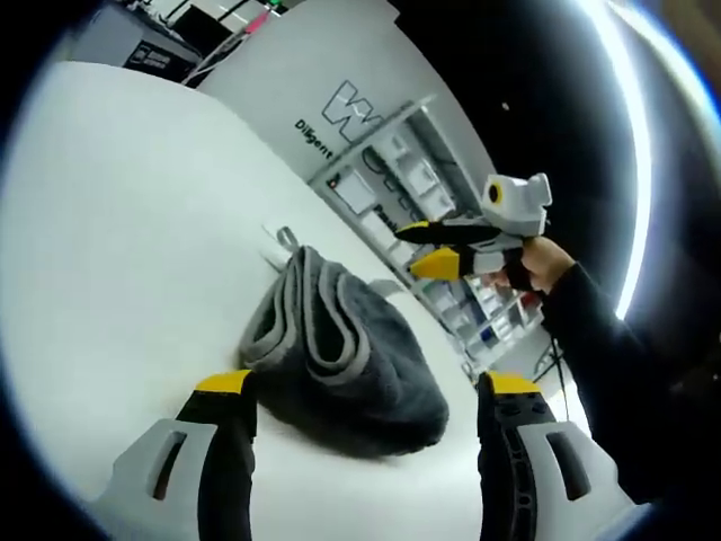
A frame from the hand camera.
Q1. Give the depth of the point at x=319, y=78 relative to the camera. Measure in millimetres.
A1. 1829 mm

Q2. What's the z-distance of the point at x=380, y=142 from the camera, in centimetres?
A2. 192.8 cm

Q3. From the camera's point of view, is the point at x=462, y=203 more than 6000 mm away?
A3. nope

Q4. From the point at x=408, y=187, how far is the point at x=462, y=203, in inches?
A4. 45.3 in

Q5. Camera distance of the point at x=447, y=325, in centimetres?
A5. 317.9 cm

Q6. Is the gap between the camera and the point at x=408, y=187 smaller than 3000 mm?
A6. yep

